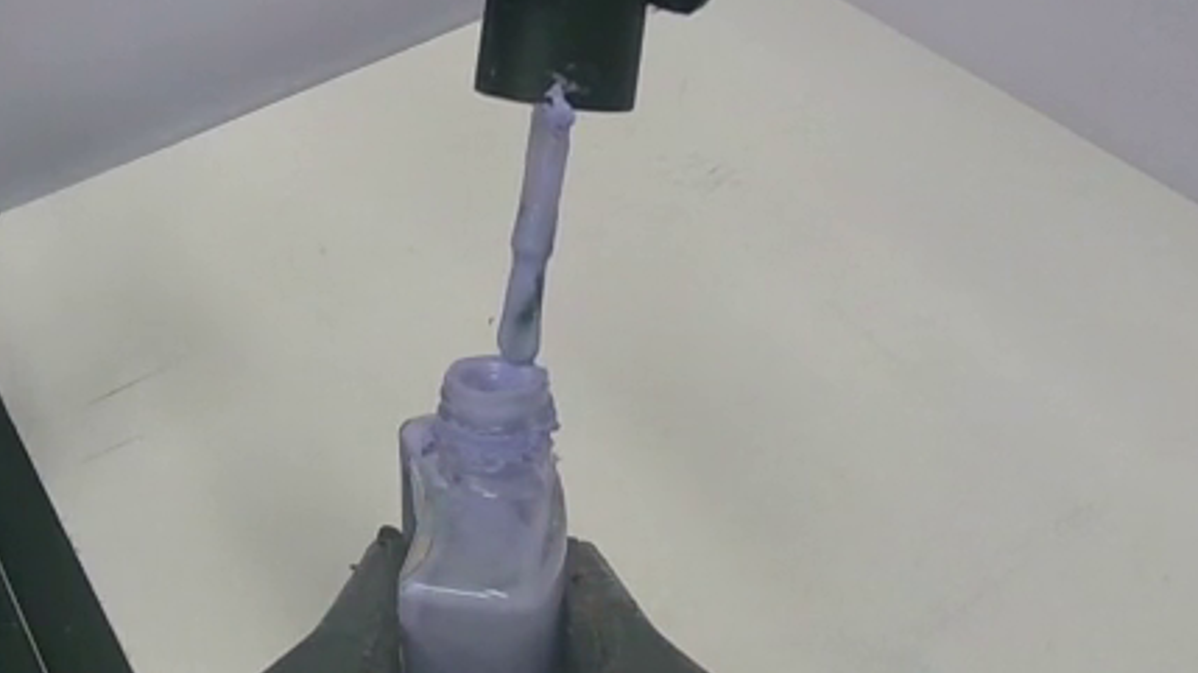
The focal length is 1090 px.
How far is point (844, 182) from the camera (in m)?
0.734
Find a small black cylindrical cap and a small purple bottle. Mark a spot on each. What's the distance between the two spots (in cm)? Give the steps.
Small black cylindrical cap: at (568, 26), depth: about 10.1 cm
Small purple bottle: at (481, 585), depth: about 11.4 cm
Gap across the image: about 5.4 cm
Depth gap = 11.4 - 10.1 = 1.3 cm
Distance = sqrt(gap across the image^2 + depth gap^2) = sqrt(5.4^2 + 1.3^2) = 5.6 cm
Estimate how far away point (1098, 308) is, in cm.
64.7
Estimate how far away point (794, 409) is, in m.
0.611
